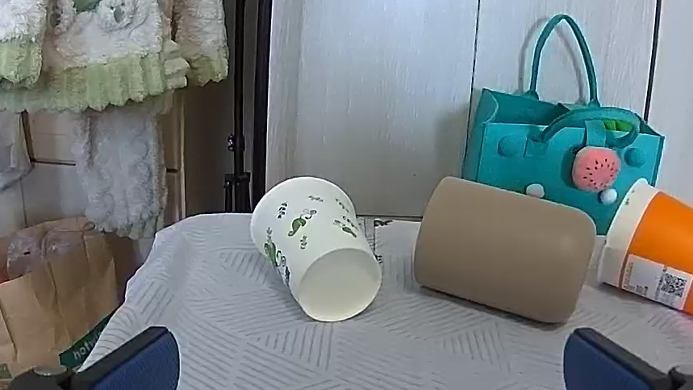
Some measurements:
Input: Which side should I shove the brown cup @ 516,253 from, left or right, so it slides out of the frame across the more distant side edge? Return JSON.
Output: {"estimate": "right"}
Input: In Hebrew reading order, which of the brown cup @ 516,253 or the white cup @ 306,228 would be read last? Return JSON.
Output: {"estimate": "the white cup"}
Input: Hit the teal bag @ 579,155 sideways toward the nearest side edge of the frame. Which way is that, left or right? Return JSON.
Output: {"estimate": "right"}
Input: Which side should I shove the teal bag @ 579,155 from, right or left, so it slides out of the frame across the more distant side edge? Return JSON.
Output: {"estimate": "right"}
